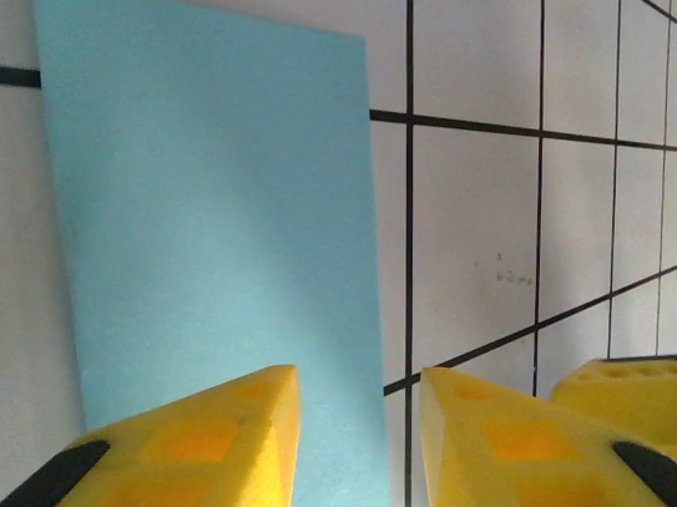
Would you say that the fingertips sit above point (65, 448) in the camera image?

Yes.

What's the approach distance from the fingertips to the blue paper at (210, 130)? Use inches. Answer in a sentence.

That'd be 2.3 in.

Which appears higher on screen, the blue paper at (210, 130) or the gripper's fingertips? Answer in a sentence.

The blue paper at (210, 130) is higher in the camera image.

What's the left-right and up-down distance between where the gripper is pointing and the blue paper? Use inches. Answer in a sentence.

Go 1.5 in to the left and 1.3 in up.

